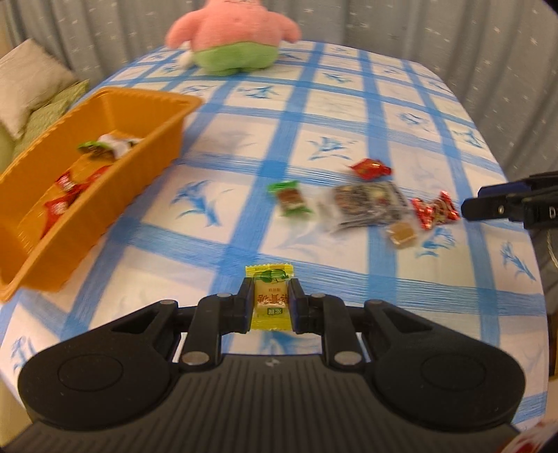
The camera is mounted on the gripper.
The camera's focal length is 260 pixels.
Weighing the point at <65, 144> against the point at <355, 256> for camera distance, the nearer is the point at <355, 256>.
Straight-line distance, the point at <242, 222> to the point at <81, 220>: 5.7 inches.
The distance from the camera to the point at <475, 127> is 13.7 inches.
